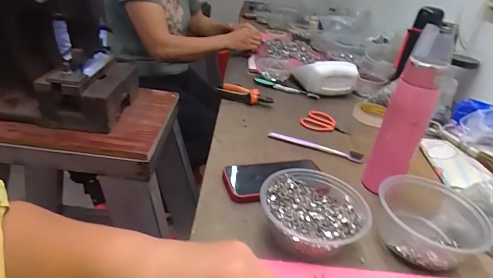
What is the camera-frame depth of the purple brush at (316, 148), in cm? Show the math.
Edges: (269, 132), (361, 159)
True span across the view ≈ 18.9 cm
Span in pixels = √((361 - 269)² + (159 - 132)²) = 96 px
Focal length ≈ 330 px
Distance from the camera = focal length · true span / span in pixels = 330 · 18.9 / 96 = 65.0 cm
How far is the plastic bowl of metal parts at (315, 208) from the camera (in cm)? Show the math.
Edges: (264, 211), (371, 212)
True span across the view ≈ 14.2 cm
Span in pixels = √((371 - 264)² + (212 - 211)²) = 107 px
Distance from the camera = focal length · true span / span in pixels = 330 · 14.2 / 107 = 43.8 cm
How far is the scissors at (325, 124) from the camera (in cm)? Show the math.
Edges: (303, 126), (349, 133)
True span across the view ≈ 10.6 cm
Span in pixels = √((349 - 303)² + (133 - 126)²) = 47 px
Distance from the camera = focal length · true span / span in pixels = 330 · 10.6 / 47 = 74.4 cm
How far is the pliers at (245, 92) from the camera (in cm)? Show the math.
Edges: (216, 89), (274, 101)
True span across the view ≈ 14.4 cm
Span in pixels = √((274 - 216)² + (101 - 89)²) = 59 px
Distance from the camera = focal length · true span / span in pixels = 330 · 14.4 / 59 = 80.5 cm
